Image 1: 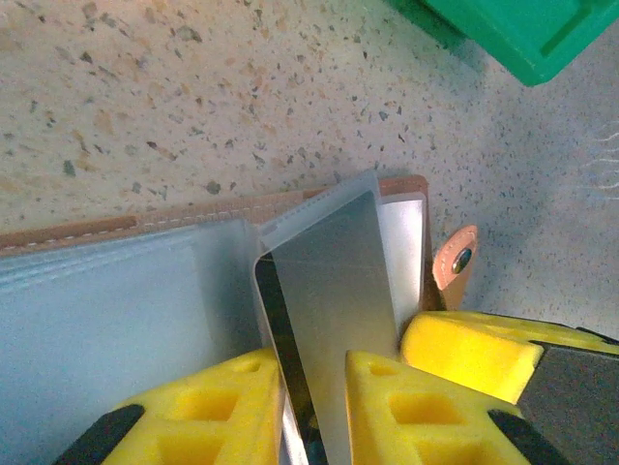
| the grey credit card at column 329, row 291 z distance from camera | 4in |
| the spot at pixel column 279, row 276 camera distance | 4in |
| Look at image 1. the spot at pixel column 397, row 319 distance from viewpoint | 5in |
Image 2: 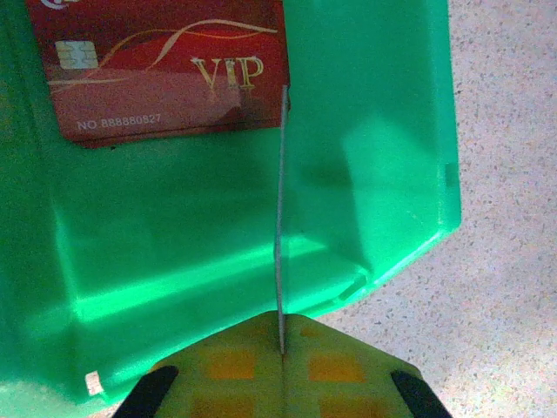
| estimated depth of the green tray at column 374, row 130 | 4in |
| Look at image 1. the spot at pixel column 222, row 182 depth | 4in |
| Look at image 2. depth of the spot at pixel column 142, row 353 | 4in |
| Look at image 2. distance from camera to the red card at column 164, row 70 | 5in |
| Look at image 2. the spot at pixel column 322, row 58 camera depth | 5in |
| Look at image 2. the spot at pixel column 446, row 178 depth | 4in |
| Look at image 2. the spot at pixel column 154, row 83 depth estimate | 5in |
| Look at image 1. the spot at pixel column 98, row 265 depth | 3in |
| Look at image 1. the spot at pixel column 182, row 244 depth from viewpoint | 3in |
